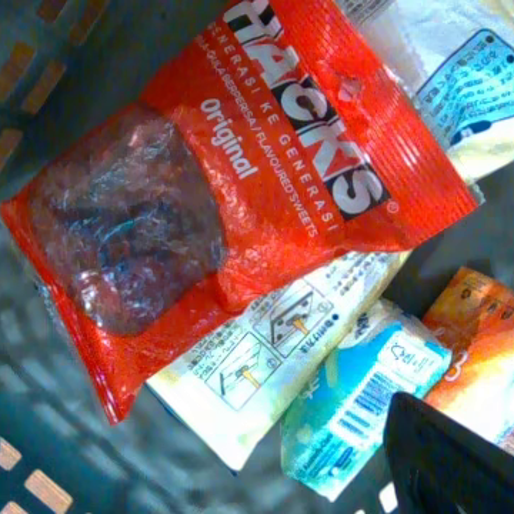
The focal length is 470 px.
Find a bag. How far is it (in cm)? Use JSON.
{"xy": [273, 123], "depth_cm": 15.6}
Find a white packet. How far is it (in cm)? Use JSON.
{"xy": [504, 84], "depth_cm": 14.9}
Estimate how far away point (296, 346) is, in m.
0.19
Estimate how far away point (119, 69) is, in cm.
21.7
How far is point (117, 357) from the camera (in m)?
0.17
